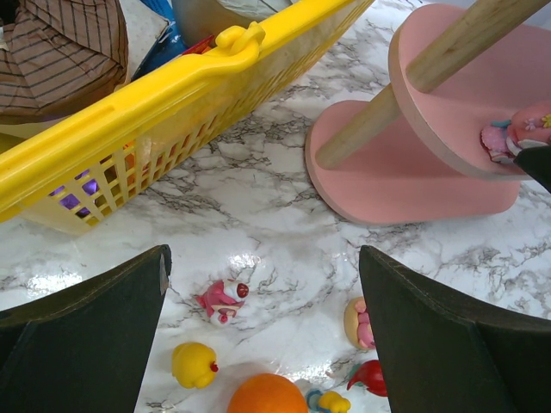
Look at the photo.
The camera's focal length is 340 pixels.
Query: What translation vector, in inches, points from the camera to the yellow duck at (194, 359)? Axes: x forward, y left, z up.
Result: (11.5, 2.9, -5.1)
